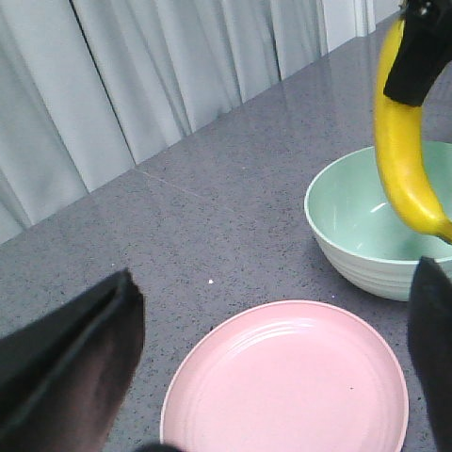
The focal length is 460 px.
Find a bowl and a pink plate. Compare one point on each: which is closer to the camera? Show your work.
Bowl: pixel (360, 233), depth ≈ 52.2 cm
Pink plate: pixel (298, 376), depth ≈ 40.8 cm
Depths: 40.8 < 52.2
Closer to the camera: pink plate
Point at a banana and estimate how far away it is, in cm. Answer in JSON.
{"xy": [397, 121], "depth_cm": 39.4}
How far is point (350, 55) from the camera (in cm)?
106.7
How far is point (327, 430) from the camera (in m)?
0.365
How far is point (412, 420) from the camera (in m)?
0.363
